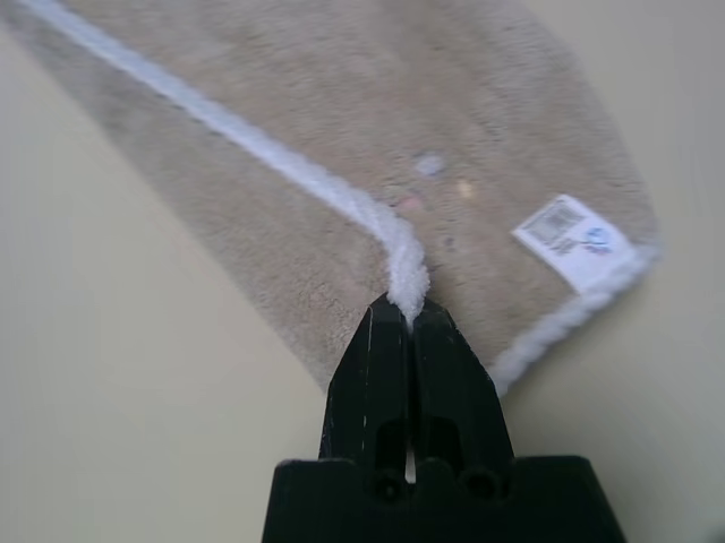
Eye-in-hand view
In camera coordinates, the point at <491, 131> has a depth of 7.8 inches.
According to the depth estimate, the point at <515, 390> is 7.0 inches from the camera.
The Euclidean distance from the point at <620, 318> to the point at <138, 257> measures 8.1 inches.
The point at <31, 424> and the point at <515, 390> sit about 7.5 inches from each other.
